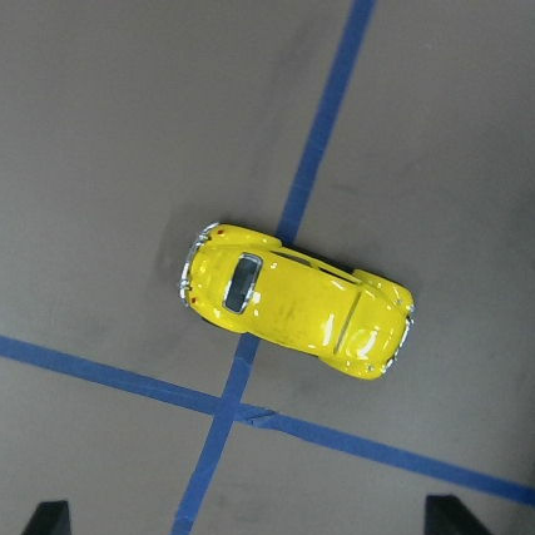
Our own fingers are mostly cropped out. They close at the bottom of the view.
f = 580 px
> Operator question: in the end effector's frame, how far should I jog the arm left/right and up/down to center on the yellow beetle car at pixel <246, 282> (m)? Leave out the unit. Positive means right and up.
(0.007, 0.058)
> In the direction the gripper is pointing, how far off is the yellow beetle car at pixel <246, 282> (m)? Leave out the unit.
0.094
